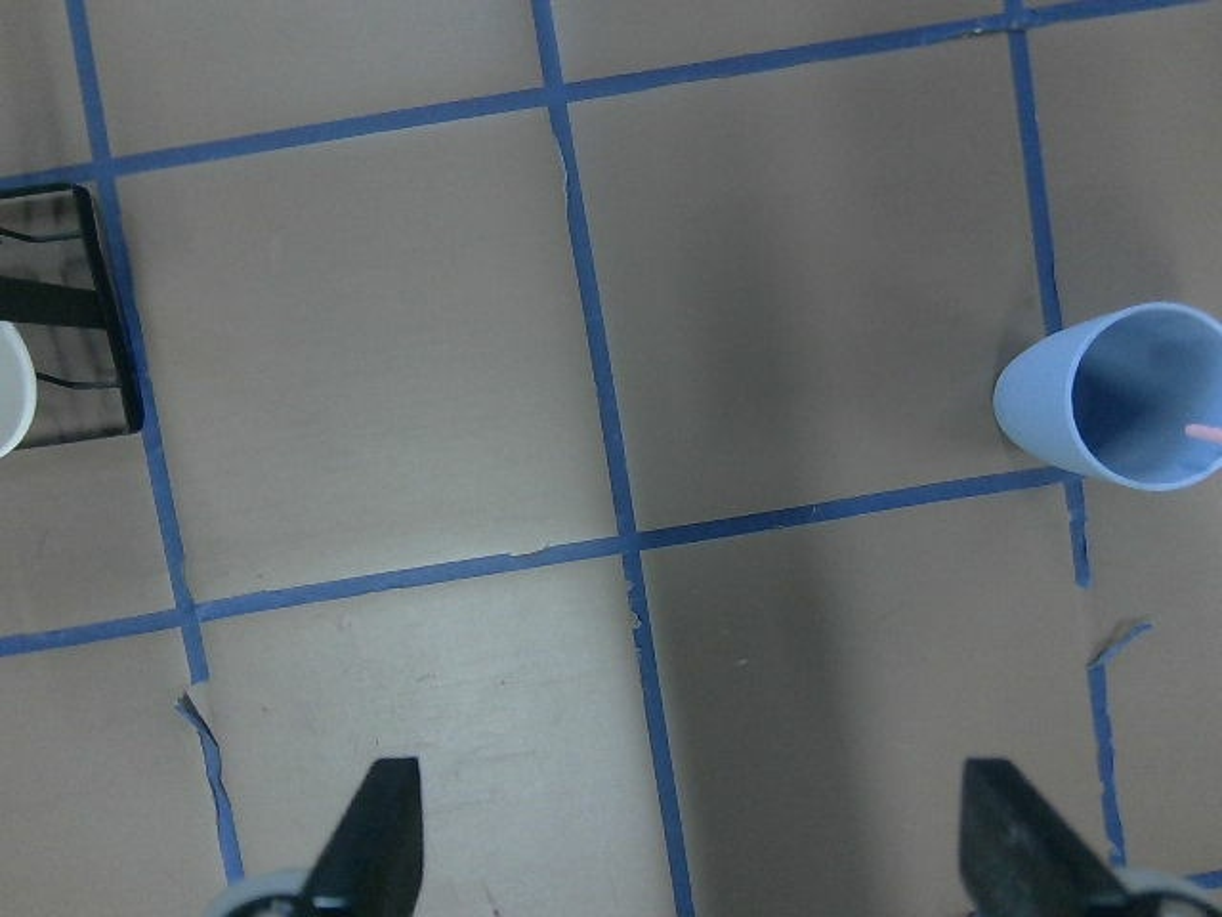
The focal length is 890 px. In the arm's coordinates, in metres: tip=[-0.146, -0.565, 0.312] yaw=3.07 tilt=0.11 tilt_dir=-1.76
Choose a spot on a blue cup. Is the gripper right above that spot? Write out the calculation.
Blue cup: pixel (1100, 400)
Where the gripper would land: (637, 562)
Gap right in the image ≈ 0.248 m
Gap up in the image ≈ 0.084 m
Image right, in the arm's axes = (cos(yaw), sin(yaw)) = (cos(3.07), sin(3.07)) = (-0.997, 0.072)
Image up, in the arm's axes = (-sin(yaw), cos(yaw)) = (-0.072, -0.997)
Move = gap right · image right + gap up · image up = 0.248 · (-0.997, 0.072) + 0.084 · (-0.072, -0.997) = (-0.253, -0.066) m
Target = tip + move = (-0.146, -0.565) + (-0.253, -0.066) = (-0.399, -0.631) m
Length of the move = √((-0.253)² + (-0.066)²) = 0.261 m
Lined up (within 0.02 m)? 0.261 ≥ 0.02, so no
